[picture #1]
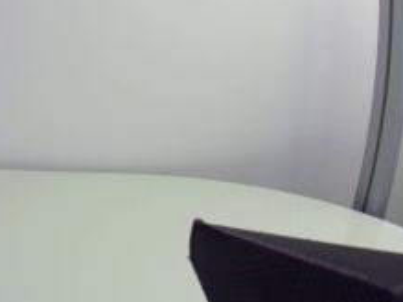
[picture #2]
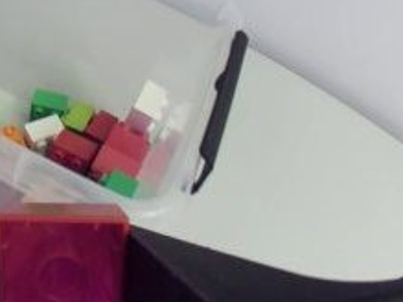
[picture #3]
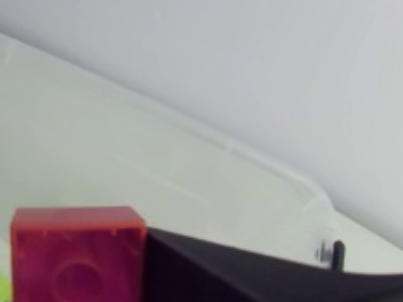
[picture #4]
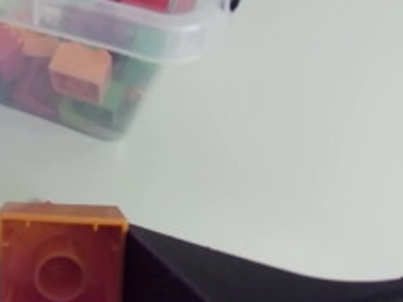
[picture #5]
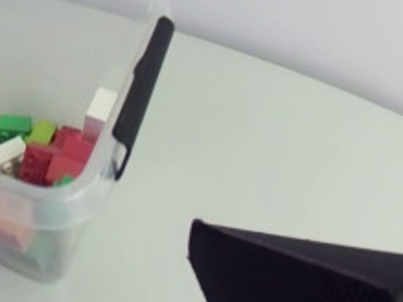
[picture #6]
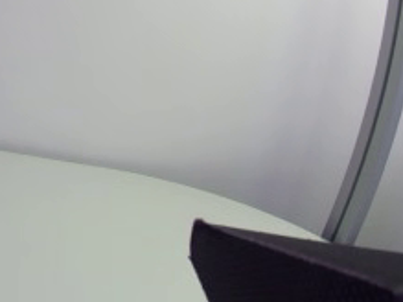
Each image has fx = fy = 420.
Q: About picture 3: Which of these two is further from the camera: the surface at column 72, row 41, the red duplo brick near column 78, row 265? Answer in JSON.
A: {"value": "surface at column 72, row 41"}
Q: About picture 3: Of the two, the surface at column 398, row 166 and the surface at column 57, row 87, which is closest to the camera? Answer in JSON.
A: {"value": "surface at column 57, row 87"}
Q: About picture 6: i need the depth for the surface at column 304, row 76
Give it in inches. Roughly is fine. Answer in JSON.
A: {"value_in": 35}
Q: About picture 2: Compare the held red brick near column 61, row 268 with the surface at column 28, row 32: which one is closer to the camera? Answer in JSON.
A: {"value": "held red brick near column 61, row 268"}
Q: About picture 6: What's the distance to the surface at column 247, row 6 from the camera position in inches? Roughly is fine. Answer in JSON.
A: {"value_in": 32}
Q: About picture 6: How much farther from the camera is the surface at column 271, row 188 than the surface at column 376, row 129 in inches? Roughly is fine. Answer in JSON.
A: {"value_in": 10}
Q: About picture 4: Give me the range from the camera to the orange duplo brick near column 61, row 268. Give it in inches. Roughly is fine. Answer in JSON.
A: {"value_in": 3}
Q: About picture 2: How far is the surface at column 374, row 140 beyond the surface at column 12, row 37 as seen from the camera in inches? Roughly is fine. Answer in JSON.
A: {"value_in": 9}
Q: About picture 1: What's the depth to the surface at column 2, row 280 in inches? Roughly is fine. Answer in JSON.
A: {"value_in": 15}
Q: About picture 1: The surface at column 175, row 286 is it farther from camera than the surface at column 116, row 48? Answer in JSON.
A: {"value": false}
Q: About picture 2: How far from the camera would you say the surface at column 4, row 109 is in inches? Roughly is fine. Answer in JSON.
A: {"value_in": 15}
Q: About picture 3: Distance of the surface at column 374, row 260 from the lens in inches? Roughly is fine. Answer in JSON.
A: {"value_in": 19}
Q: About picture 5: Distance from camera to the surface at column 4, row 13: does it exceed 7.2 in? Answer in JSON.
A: {"value": true}
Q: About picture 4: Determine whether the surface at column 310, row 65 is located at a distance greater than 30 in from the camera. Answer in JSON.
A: {"value": false}
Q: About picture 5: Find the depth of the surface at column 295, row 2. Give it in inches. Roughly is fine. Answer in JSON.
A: {"value_in": 20}
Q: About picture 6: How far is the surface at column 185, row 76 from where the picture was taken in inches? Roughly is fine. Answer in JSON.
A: {"value_in": 32}
